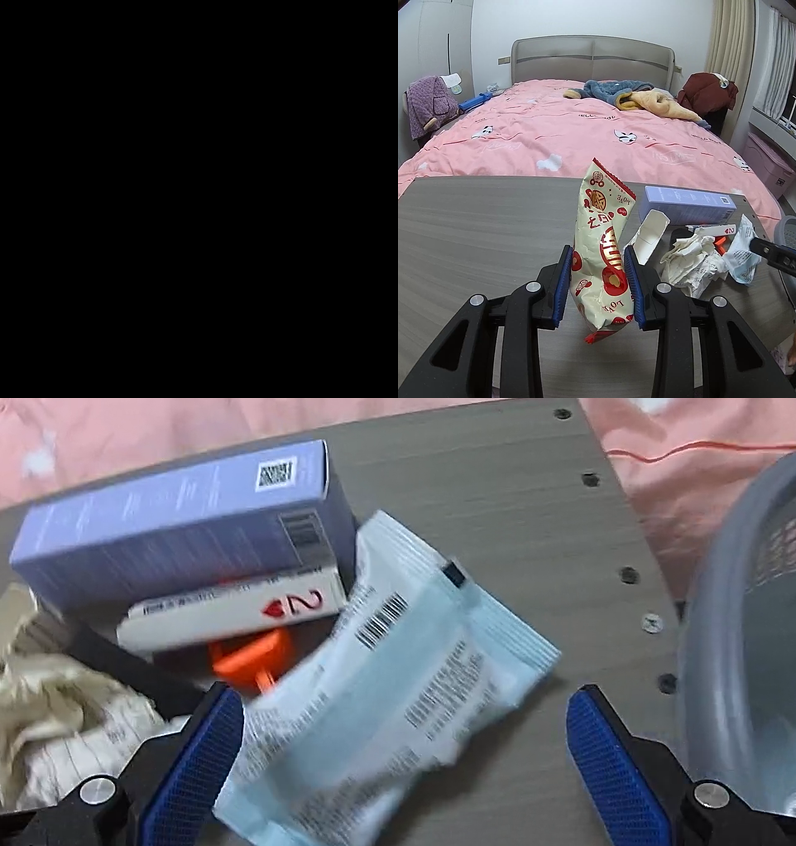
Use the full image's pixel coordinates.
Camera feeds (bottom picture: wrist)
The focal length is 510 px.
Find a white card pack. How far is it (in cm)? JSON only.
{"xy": [241, 612], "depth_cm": 16.9}
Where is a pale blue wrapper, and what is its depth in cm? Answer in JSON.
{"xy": [381, 707], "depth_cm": 14.0}
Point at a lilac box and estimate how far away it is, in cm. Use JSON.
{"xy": [183, 525], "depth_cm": 17.2}
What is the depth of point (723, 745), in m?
0.122
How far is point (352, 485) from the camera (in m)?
0.228
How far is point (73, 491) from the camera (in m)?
0.260
